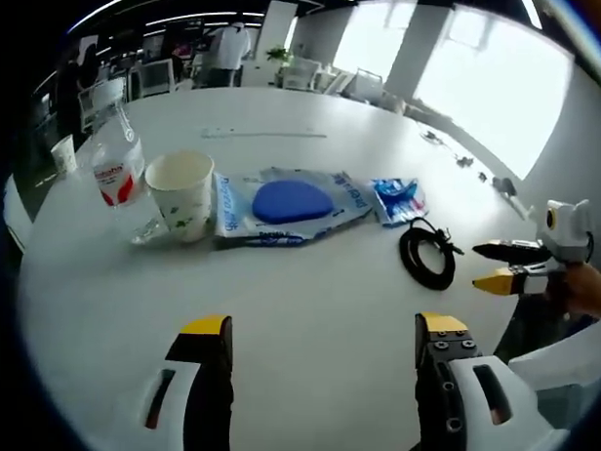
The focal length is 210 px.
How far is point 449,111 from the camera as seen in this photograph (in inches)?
65.55

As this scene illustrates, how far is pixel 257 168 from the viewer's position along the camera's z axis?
12.99 inches

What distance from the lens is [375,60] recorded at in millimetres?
2447

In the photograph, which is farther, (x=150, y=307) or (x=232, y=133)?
(x=232, y=133)

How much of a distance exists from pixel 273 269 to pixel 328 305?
66mm

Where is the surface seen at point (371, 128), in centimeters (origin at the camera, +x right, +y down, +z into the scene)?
(25.1, -35.6, 66.3)

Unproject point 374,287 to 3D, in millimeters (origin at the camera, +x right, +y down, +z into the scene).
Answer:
(83, 70, 216)

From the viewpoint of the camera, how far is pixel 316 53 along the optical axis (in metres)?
3.548

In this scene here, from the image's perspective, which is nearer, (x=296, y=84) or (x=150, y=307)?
(x=150, y=307)

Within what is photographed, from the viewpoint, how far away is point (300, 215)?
257 millimetres

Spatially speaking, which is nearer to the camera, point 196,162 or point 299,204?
point 196,162

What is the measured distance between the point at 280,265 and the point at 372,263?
0.112 metres

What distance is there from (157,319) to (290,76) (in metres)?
3.337

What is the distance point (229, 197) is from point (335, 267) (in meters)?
0.153

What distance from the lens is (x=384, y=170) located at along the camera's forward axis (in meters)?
0.431

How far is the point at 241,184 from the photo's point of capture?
0.891ft

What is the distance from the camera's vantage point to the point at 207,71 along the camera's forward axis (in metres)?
1.882

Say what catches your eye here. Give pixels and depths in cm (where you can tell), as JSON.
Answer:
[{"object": "larger paper cup", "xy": [180, 194], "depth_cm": 15.4}, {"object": "clear water bottle", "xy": [117, 169]}, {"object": "coiled black cable", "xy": [425, 259]}, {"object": "small paper cup", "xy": [61, 153]}, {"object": "smaller blue packet", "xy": [399, 199], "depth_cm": 33.1}, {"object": "white bench", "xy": [307, 311], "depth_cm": 18.5}]
